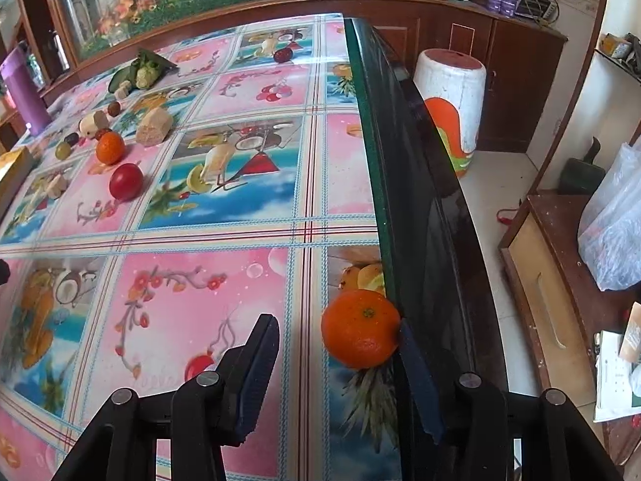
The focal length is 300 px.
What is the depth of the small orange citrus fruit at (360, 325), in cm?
12.9
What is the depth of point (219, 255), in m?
0.174
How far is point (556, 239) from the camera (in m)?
0.641
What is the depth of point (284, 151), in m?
0.230
